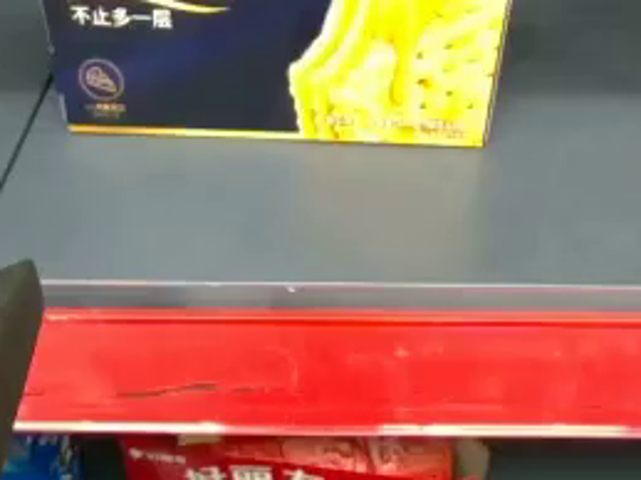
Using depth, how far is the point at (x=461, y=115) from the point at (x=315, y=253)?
Just about 9.1 centimetres.
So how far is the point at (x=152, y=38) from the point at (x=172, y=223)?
About 7.0 centimetres apart.
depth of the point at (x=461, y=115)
About 32.4 centimetres from the camera.
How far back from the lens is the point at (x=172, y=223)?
About 28.6 centimetres from the camera.
